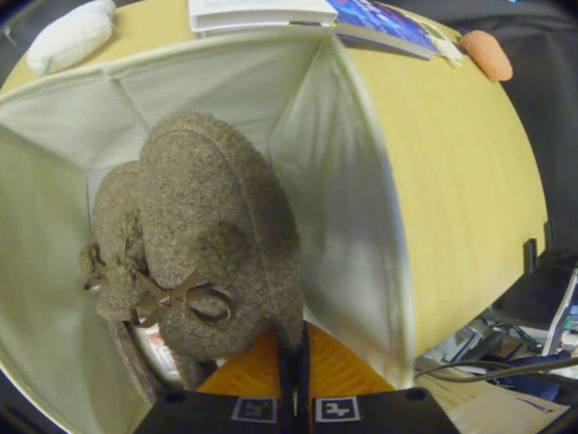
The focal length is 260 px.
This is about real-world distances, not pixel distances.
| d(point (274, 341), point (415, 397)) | 7 centimetres |
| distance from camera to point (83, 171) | 18 centimetres |
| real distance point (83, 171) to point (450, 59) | 67 centimetres |
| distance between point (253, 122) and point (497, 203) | 43 centimetres |
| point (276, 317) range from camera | 11 centimetres |
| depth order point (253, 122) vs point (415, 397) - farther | Point (253, 122) |
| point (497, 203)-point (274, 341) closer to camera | Point (274, 341) |
